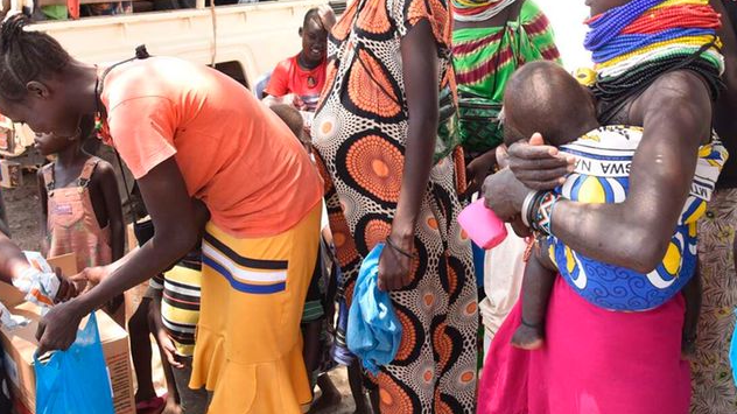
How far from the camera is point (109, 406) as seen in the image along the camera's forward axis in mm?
2761

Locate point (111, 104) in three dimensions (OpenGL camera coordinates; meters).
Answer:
(-0.64, 0.26, -2.20)

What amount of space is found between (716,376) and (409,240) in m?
0.85

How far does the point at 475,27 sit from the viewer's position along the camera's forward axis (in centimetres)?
302

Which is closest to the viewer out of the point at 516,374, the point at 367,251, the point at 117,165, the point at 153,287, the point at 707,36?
the point at 707,36

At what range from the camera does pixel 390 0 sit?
2.39 metres

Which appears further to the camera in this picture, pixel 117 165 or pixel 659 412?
pixel 117 165

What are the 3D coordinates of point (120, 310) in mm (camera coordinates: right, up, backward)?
(-993, -413, -3628)

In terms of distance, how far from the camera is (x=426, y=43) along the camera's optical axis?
7.76 feet

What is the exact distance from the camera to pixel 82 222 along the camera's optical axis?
10.9 ft

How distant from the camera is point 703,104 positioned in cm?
163

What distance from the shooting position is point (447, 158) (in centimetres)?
263

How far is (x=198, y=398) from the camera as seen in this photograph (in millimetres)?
2976

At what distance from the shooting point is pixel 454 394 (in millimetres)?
2688

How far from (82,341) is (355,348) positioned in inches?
32.5

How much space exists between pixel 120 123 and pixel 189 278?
0.70 m

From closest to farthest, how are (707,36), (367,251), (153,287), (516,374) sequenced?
1. (707,36)
2. (516,374)
3. (367,251)
4. (153,287)

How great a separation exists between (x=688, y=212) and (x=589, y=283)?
0.25 metres

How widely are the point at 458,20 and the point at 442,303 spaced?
1.05 m

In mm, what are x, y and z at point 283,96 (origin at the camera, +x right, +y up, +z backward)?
(-476, 628, -4977)

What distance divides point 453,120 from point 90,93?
3.40 ft

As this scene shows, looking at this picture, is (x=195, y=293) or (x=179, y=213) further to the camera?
(x=195, y=293)

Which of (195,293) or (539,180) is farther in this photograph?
(195,293)
